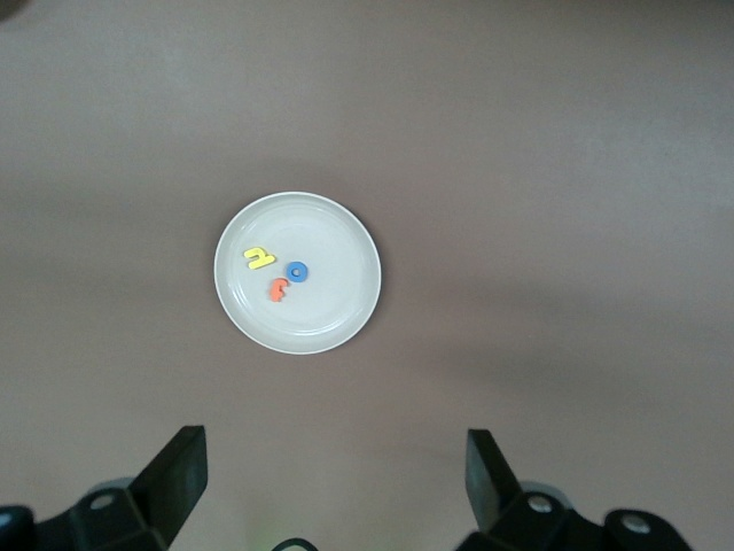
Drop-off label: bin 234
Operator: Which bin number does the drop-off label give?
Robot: The drop-off label gives bin 234.
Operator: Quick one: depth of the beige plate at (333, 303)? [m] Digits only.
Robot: 0.557
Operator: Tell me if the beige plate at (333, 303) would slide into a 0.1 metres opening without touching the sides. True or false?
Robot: false
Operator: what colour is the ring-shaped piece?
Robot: Blue
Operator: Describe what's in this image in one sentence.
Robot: A round white plate holding three small colourful letter-like pieces sits on a plain greyish-beige surface, with two black gripper fingers at the bottom edge.
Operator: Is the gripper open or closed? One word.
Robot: Open
